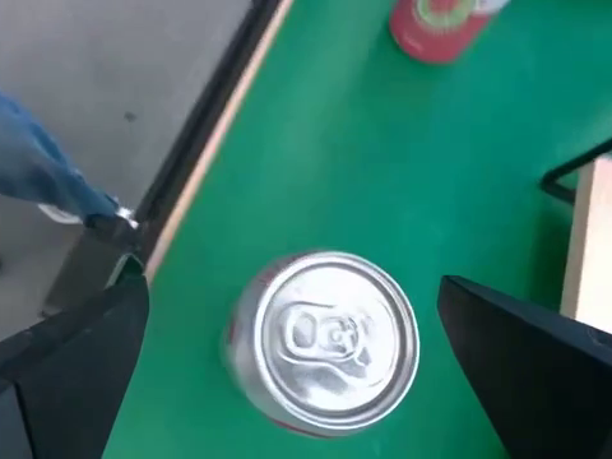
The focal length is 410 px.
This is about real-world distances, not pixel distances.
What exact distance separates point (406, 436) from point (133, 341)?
0.682ft

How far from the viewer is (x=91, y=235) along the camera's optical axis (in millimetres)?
192

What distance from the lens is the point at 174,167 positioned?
0.267 metres

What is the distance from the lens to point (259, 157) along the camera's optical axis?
281 mm

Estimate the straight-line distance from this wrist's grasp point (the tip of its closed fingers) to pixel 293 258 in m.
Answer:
0.031

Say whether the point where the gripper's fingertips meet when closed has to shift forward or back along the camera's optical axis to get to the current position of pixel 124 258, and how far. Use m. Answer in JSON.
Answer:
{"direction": "forward", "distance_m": 0.083}

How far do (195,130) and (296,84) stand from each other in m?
0.084

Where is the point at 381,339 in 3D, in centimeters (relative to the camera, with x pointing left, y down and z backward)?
(-2.3, 3.5, -13.3)

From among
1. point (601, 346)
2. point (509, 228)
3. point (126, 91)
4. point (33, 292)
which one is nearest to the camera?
point (601, 346)

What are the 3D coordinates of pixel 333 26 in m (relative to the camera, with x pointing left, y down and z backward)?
(-0.021, -0.163, -0.334)

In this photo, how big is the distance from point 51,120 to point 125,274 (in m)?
1.092

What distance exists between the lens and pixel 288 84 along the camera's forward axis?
305 mm

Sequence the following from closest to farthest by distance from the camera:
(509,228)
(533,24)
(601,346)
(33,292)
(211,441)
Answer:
(601,346), (211,441), (509,228), (533,24), (33,292)

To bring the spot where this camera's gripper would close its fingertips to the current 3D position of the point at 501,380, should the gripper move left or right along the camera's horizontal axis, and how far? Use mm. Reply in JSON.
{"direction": "right", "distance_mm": 40}

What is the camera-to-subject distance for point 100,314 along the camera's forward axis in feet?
0.256

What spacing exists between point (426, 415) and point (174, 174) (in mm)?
217

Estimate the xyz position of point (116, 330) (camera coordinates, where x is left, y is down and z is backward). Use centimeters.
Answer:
(4.0, 2.1, -8.4)

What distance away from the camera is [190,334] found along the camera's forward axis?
0.236 meters

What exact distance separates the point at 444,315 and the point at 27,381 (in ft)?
0.309

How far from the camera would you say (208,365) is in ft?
0.765

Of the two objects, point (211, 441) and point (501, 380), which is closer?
point (501, 380)

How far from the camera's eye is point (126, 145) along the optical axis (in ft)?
3.583

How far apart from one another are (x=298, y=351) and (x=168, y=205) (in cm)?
16.6

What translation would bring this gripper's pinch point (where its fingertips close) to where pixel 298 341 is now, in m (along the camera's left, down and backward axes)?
(0.002, 0.015, -0.016)

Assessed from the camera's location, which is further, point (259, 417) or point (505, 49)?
point (505, 49)

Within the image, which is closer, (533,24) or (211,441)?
(211,441)

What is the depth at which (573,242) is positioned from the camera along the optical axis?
0.271 meters
